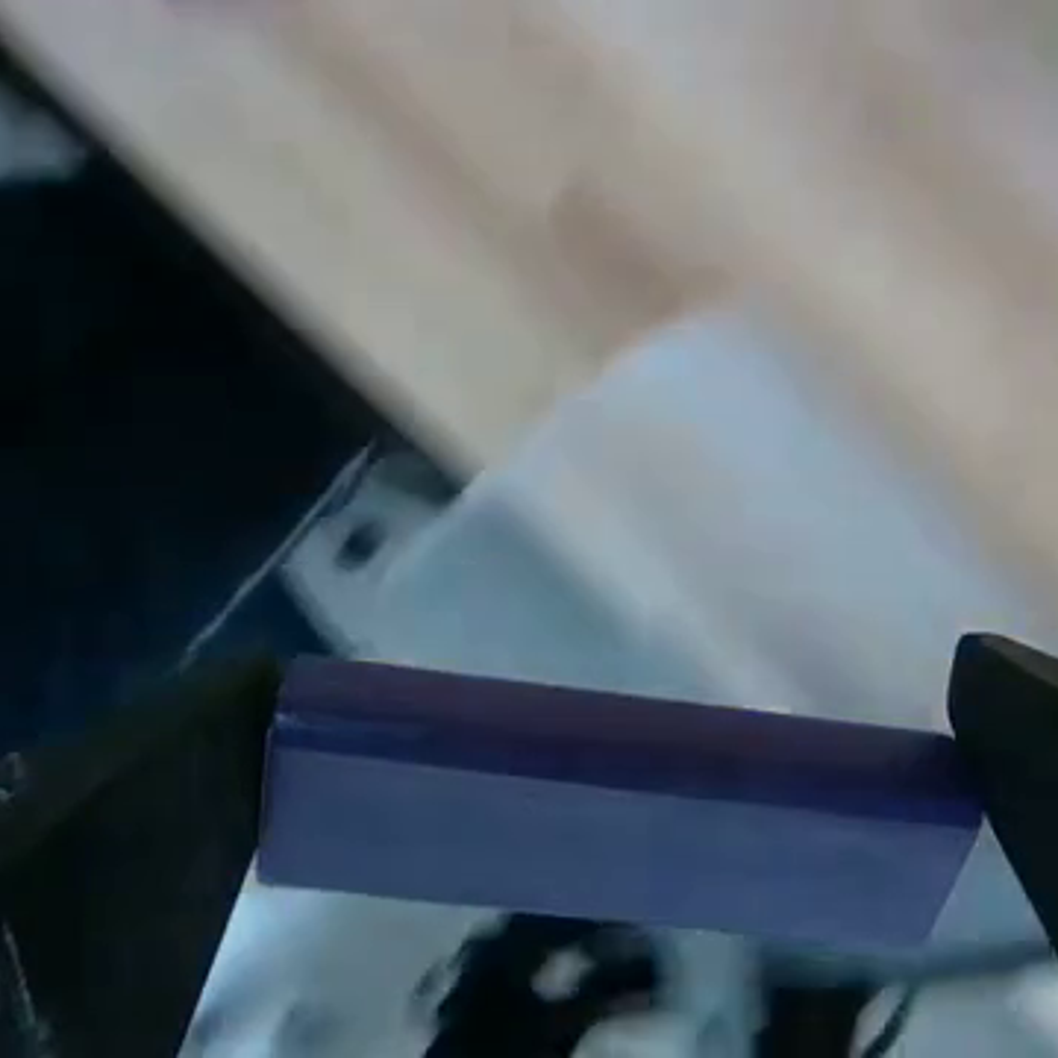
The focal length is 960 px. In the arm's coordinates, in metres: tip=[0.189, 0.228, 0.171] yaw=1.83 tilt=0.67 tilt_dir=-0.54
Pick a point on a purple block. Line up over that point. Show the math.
Purple block: at (615, 800)
Spot straight below the gripper: (643, 686)
Gap right in the picture ~ 0.003 m
Gap up in the picture ~ 0.001 m
Picture right, in the arm's axes = (cos(yaw), sin(yaw)) = (cos(1.83), sin(1.83)) = (-0.256, 0.967)
Picture up, in the arm's axes = (-sin(yaw), cos(yaw)) = (-0.967, -0.256)
Move = gap right * picture right + gap up * picture up = 0.003 * (-0.256, 0.967) + 0.001 * (-0.967, -0.256) = (-0.002, 0.003) m
Target = tip + move = (0.189, 0.228) + (-0.002, 0.003) = (0.187, 0.231) m
Distance to move = sqrt((-0.002)**2 + 0.003**2) = 0.004 m
Lined up before moving (within 0.02 m)? 0.004 < 0.02, so yes
